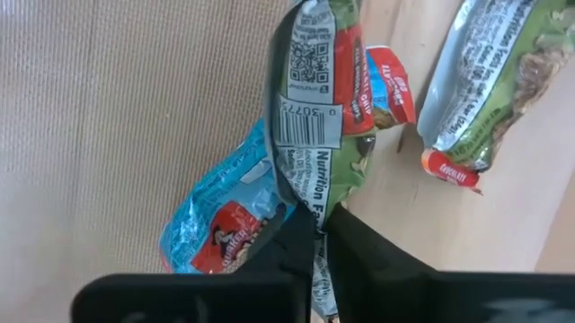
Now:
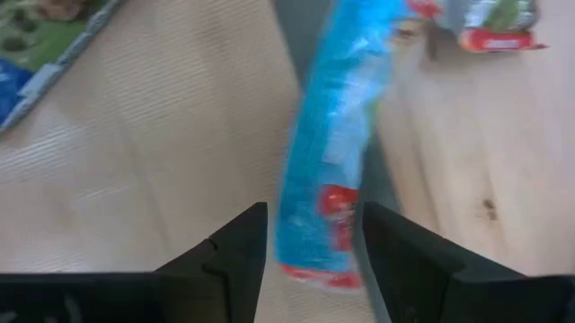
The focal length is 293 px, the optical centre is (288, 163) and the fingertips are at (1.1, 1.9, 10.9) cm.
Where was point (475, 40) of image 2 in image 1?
[434, 161]
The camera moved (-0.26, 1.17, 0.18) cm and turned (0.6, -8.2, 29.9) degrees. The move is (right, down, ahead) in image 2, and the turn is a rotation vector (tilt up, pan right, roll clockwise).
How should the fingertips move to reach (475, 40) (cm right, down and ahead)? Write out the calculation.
In image 1: (434, 161)
Lens distortion: small
With the camera's turn undone = (434, 161) rotated by (-0.6, 8.2, -29.9) degrees = (466, 74)
Shift in y = 74 - 40 = 34 px
Pixels from centre = 74 - 163 = -89 px
Depth = (focal length · move down - pixels from centre · move ahead) / shift = (293 · 1.17 - (-89) · 0.18) / 34 = (342.81 - (-16.02)) / 34 = 358.83 / 34 = 10.6 cm
Right of the camera = (x - centre x) · depth / focal length = (475 - 288) · 10.6 / 293 = 6.8 cm
Down from the camera = (y - centre y) · depth / focal length = (40 - 163) · 10.6 / 293 = -4.4 cm
From the fingertips = (right, down, depth) - fingertips = (6.8, -4.4, 10.6) - (1.1, 1.9, 10.9) = (5.7, -6.3, -0.3) cm
Between the fingers? no
